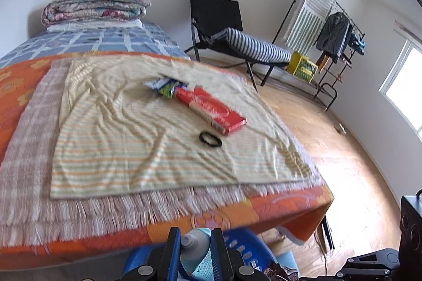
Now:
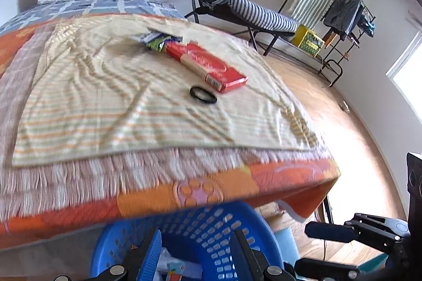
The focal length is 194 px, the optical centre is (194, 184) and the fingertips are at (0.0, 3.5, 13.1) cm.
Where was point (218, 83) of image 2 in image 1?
[222, 127]
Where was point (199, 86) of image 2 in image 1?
[207, 131]
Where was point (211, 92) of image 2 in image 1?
[217, 136]
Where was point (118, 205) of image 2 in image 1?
[149, 233]
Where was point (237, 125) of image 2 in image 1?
[239, 164]
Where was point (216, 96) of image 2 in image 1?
[221, 139]
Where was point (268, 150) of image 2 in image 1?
[266, 185]
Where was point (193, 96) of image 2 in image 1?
[202, 140]
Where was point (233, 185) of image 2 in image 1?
[238, 216]
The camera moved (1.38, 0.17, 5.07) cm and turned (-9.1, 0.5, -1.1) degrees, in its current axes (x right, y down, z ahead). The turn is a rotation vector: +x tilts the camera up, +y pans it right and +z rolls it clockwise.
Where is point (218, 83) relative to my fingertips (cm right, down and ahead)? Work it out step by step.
In image 1: (222, 127)
Lens distortion: too large to triangulate
Depth by eye ≈ 26.7 cm
Right of the camera ≈ 3.7 cm
Down from the camera ≈ -15.6 cm
From the fingertips = (right, down, depth) - fingertips = (3.7, -15.6, 26.7) - (0.0, 3.5, 13.1) = (3.7, -19.1, 13.6) cm
Between the fingers? no
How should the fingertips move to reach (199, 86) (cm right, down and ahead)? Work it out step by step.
In image 1: (207, 131)
Lens distortion: too large to triangulate
Depth by eye ≈ 25.6 cm
Right of the camera ≈ 0.8 cm
Down from the camera ≈ -14.2 cm
From the fingertips = (right, down, depth) - fingertips = (0.8, -14.2, 25.6) - (0.0, 3.5, 13.1) = (0.8, -17.7, 12.5) cm
Between the fingers? no
